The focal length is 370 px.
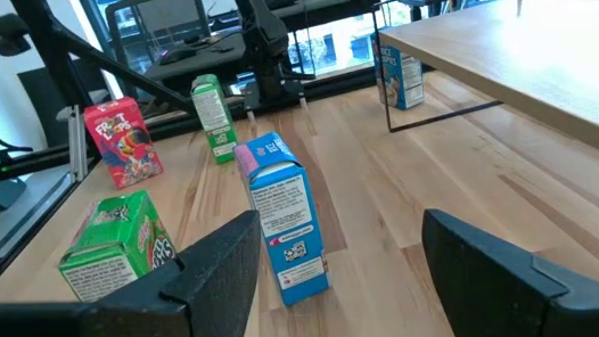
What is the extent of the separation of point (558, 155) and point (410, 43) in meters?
0.209

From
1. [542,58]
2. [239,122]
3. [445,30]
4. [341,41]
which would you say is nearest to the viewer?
[542,58]

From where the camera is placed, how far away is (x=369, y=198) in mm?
416

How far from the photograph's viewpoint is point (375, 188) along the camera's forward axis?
0.430 meters

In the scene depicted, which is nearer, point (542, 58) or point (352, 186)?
point (542, 58)

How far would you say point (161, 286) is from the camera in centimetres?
6.4

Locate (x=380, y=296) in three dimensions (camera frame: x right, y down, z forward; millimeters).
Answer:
(66, 103, 296)

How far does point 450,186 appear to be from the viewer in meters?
0.399

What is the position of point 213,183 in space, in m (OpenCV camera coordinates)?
(-0.124, 0.022, 0.537)

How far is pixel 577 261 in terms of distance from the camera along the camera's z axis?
0.913 ft

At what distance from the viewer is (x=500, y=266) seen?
0.068 m

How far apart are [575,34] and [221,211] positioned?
0.403m

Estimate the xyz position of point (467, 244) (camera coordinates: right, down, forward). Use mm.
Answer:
(37, 16, 79)

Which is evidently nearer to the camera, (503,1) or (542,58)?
(542,58)

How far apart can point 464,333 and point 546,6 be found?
1.465ft

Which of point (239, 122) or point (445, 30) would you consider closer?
point (445, 30)

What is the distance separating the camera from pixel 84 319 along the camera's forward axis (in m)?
0.038

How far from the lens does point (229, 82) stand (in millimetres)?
1110

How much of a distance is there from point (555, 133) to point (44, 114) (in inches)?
150.41

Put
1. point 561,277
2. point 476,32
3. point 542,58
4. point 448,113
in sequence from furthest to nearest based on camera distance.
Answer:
point 448,113
point 476,32
point 542,58
point 561,277

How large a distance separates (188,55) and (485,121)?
101.5 centimetres

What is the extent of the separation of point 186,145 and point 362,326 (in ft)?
1.717

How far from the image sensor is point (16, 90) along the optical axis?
121.80 inches
